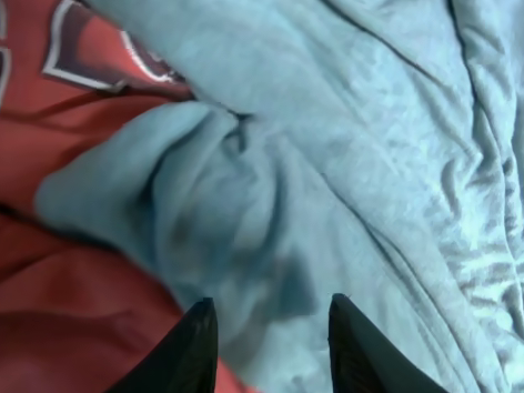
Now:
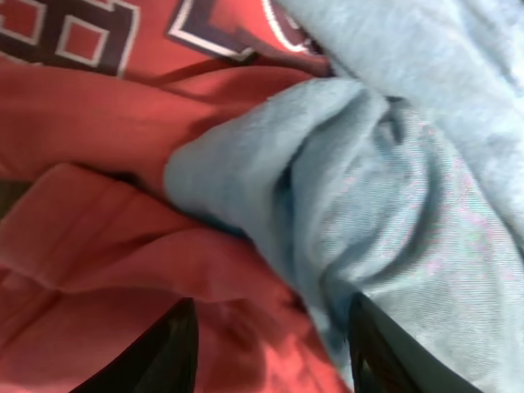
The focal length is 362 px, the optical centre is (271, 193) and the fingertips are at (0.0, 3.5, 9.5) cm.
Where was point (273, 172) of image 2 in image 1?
[133, 187]
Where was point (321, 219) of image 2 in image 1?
[180, 222]
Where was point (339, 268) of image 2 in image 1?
[203, 262]
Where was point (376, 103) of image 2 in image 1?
[221, 121]
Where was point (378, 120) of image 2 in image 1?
[225, 135]
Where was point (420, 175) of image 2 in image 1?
[265, 177]
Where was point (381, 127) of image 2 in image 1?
[228, 140]
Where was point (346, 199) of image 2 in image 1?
[202, 204]
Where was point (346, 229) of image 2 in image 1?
[205, 229]
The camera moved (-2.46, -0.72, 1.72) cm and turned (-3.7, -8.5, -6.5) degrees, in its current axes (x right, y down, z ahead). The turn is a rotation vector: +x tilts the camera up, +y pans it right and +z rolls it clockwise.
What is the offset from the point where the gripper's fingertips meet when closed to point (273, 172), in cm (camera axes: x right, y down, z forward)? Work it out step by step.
Same point in image 1: (133, 187)
Lens distortion: small
With the camera's turn undone = (133, 187) rotated by (3.7, 8.5, 6.5) degrees = (194, 152)
Shift in x = 194 − 273 = -79 px
Pixels from centre = 194 − 271 = -77 px
Depth = (focal length × move right − pixels from centre × move ahead) ÷ shift = (362 × (-2.46) − (-77) × 1.72) ÷ (-79) = (-890.52 − (-132.44)) ÷ (-79) = -758.08 ÷ (-79) = 9.6 cm
Right of the camera = (x − centre x) × depth ÷ focal length = (273 − 271) × 9.6 ÷ 362 = 0.1 cm
Down from the camera = (y − centre y) × depth ÷ focal length = (172 − 193) × 9.6 ÷ 362 = -0.6 cm
Offset = (right, down, depth) − fingertips = (0.1, -0.6, 9.6) − (0.0, 3.5, 9.5) = (0.1, -4.1, 0.1) cm
Between the fingers? no
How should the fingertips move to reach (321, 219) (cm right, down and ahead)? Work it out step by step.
Same point in image 1: (180, 222)
Lens distortion: small
With the camera's turn undone = (180, 222) rotated by (3.7, 8.5, 6.5) degrees = (234, 191)
Shift in x = 234 − 321 = -87 px
Pixels from centre = 234 − 271 = -37 px
Depth = (focal length × move right − pixels from centre × move ahead) ÷ shift = (362 × (-2.46) − (-37) × 1.72) ÷ (-87) = (-890.52 − (-63.64)) ÷ (-87) = -826.88 ÷ (-87) = 9.5 cm
Right of the camera = (x − centre x) × depth ÷ focal length = (321 − 271) × 9.5 ÷ 362 = 1.3 cm
Down from the camera = (y − centre y) × depth ÷ focal length = (219 − 193) × 9.5 ÷ 362 = 0.7 cm
Offset = (right, down, depth) − fingertips = (1.3, 0.7, 9.5) − (0.0, 3.5, 9.5) = (1.3, -2.8, 0.0) cm
Between the fingers? no
